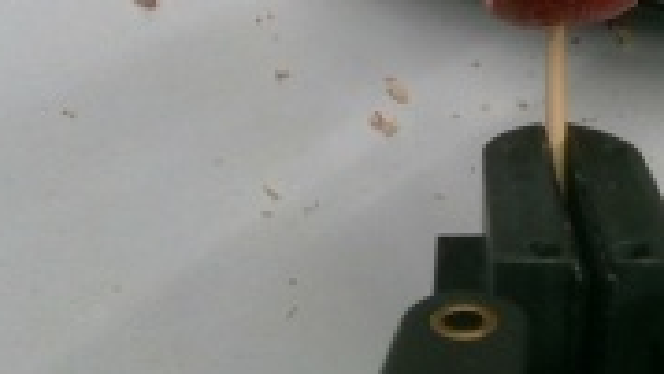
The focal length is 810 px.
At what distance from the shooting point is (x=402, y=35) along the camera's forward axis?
164mm

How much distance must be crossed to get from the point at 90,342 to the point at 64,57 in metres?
0.057

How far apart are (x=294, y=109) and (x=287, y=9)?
25mm

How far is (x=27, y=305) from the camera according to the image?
135 millimetres

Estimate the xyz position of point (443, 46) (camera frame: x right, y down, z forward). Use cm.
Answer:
(2.3, -2.9, 16.2)

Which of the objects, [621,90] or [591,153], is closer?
[591,153]

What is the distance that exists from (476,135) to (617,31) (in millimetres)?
44

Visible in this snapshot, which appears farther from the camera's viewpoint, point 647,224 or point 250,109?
point 250,109

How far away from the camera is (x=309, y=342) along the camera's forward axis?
13.1cm

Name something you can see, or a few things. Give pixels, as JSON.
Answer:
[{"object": "thin wooden skewer", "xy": [550, 75]}]

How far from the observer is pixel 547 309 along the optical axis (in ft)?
0.250

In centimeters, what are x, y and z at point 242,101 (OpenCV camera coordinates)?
(-1.6, -1.6, 15.4)

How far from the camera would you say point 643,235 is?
0.076 meters

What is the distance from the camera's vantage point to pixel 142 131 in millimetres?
151

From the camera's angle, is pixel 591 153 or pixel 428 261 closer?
pixel 591 153

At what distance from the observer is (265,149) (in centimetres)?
14.9

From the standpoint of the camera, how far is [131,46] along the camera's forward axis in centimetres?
16.1

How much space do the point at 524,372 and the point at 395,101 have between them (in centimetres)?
9.6
